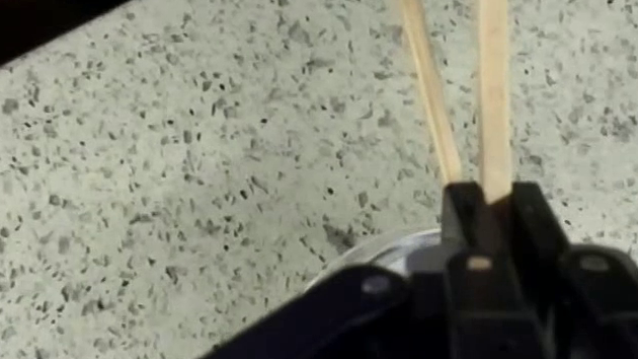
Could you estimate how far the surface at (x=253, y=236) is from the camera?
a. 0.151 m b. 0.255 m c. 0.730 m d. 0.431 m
b
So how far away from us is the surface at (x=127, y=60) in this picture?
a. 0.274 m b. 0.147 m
a
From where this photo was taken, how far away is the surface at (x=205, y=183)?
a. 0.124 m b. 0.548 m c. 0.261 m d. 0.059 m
c
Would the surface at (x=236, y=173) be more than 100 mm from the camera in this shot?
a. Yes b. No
a
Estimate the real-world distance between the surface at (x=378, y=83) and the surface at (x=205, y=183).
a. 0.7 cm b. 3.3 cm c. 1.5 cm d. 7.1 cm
d
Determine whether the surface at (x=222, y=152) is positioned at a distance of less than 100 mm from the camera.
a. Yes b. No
b
